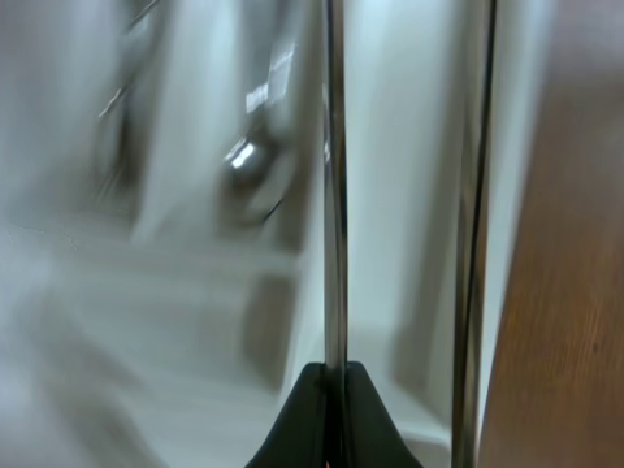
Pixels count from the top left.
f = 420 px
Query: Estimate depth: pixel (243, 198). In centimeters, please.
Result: Around 28.7 cm.
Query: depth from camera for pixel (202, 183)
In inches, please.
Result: Around 11.4 in.
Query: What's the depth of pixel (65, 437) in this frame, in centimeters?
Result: Around 28.9 cm.
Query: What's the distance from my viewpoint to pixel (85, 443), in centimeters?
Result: Around 28.7 cm.
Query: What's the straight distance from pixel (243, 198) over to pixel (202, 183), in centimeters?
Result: Around 3.0 cm.
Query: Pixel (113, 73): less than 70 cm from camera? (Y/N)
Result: Y.
